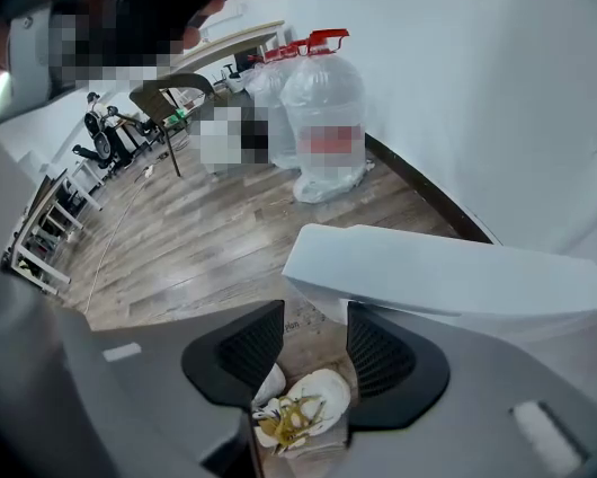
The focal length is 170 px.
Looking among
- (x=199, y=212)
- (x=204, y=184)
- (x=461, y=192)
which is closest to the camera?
(x=461, y=192)

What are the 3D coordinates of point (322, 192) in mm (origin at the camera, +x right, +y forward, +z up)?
(88, 609, 173)

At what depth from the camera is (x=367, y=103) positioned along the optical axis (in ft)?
1.81

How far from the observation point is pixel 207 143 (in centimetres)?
74.6

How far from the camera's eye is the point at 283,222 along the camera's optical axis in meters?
0.62

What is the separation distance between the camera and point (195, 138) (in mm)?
715

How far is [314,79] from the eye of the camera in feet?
1.09

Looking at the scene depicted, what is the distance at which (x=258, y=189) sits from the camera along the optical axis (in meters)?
0.76

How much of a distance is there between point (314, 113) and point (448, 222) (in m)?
0.54

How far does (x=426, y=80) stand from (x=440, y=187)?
1.073 feet

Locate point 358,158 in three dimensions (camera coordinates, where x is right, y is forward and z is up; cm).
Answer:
(21.1, 53.7, 28.5)

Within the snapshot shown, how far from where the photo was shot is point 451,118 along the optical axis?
270 mm

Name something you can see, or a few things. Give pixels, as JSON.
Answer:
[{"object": "shoe", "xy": [301, 406]}]

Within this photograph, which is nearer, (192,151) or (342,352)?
(342,352)

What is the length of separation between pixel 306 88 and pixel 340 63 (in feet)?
0.39

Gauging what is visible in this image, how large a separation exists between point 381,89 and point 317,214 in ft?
1.76

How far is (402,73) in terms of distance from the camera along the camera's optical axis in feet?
1.05

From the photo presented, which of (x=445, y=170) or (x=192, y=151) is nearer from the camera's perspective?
(x=445, y=170)
